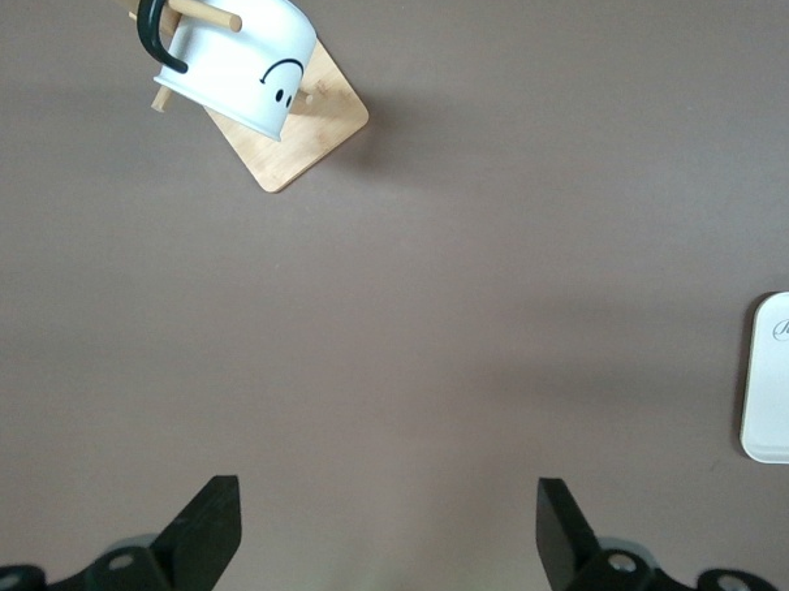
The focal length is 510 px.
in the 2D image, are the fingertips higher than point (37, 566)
Yes.
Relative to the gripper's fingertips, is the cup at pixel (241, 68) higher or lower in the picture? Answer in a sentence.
In the picture, the cup at pixel (241, 68) appears higher than the gripper's fingertips.
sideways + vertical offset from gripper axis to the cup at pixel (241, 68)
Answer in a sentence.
Move the gripper 11.1 centimeters to the left and 21.3 centimeters up.
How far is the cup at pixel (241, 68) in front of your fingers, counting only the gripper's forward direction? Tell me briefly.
It's 19.4 centimeters.
